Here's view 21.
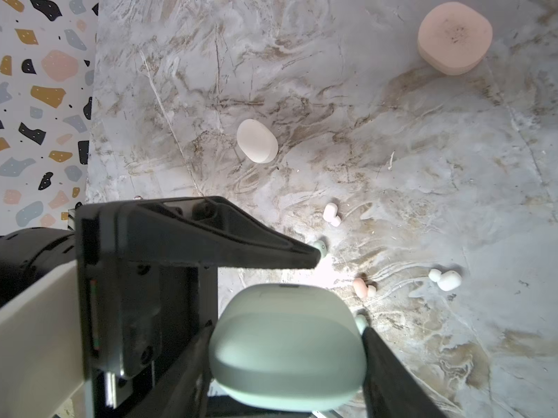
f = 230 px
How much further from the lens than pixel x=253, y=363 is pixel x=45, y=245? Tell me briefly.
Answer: The gap is 6.0 cm.
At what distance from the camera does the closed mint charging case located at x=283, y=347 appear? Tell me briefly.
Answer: Its depth is about 8.2 cm.
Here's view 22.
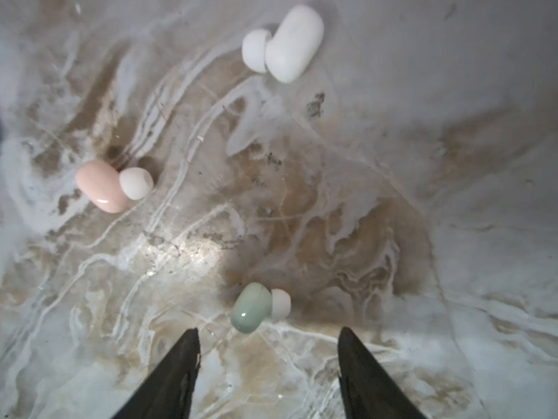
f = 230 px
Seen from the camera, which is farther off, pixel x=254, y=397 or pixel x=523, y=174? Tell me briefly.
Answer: Pixel x=254, y=397 lies farther out.
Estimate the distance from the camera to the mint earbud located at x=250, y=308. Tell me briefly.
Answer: Maybe 10.0 cm.
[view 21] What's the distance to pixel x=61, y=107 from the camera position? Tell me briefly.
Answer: Close to 53.9 cm.
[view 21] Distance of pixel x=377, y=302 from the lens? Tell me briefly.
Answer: Maybe 27.0 cm.
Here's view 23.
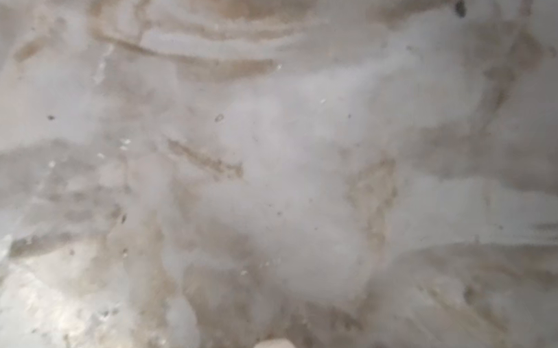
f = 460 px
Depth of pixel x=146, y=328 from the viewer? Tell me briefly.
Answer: Estimated at 10.5 cm.
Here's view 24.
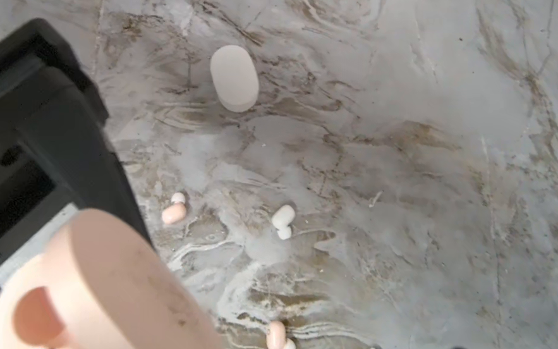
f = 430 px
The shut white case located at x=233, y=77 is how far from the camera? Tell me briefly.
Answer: Somewhere near 38.6 cm.
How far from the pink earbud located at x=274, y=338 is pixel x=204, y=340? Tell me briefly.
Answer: They're about 23.5 cm apart.
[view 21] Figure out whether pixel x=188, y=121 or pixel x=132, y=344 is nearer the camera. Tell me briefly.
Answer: Pixel x=132, y=344 sits closer.
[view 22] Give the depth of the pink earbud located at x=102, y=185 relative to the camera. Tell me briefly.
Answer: Roughly 8.8 cm.
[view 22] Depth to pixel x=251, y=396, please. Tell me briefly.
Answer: 12.7 cm, roughly.
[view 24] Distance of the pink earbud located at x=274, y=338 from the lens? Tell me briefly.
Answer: About 34.8 cm from the camera.
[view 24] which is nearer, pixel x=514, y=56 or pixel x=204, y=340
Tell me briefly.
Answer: Looks like pixel x=204, y=340.
